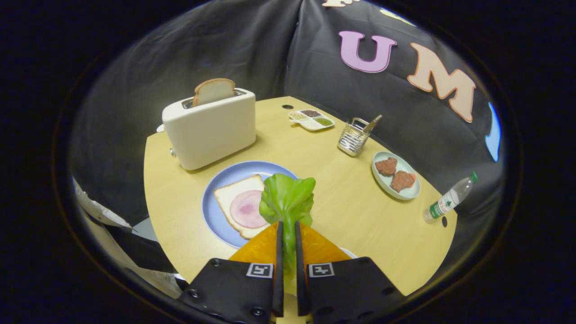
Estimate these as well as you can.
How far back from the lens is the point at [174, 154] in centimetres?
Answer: The camera's distance to the point at [174, 154] comes out to 27.3 centimetres.
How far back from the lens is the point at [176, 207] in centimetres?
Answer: The camera's distance to the point at [176, 207] comes out to 23.6 centimetres.
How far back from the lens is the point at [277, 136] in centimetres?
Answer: The camera's distance to the point at [277, 136] comes out to 45.8 centimetres.
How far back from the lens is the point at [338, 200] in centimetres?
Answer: The camera's distance to the point at [338, 200] comes out to 32.2 centimetres.
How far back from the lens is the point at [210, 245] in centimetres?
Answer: The camera's distance to the point at [210, 245] comes out to 20.1 centimetres.
